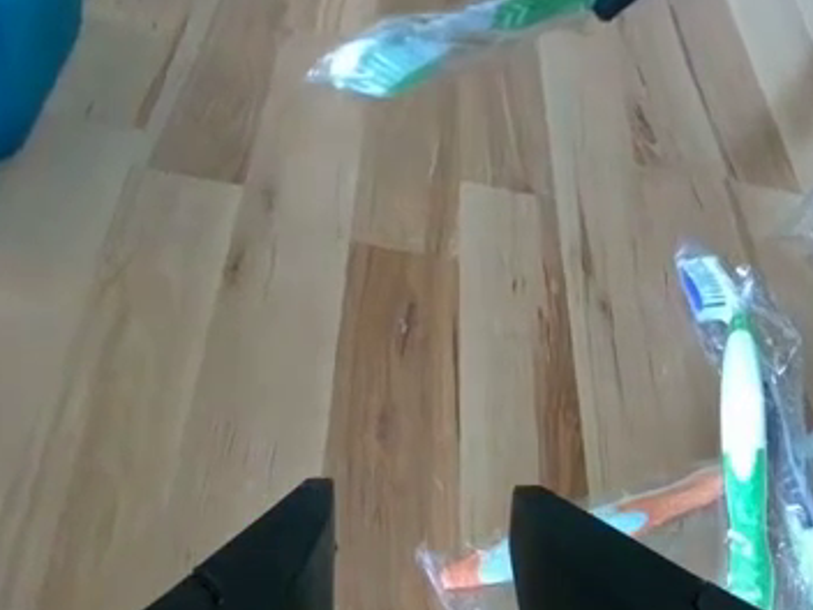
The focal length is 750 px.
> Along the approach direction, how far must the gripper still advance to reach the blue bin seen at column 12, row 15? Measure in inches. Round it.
The blue bin seen at column 12, row 15: 7 inches.
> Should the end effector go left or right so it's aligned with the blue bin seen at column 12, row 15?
The blue bin seen at column 12, row 15? left.
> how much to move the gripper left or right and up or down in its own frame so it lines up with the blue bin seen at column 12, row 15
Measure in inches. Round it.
Shift 5 inches left and 4 inches up.
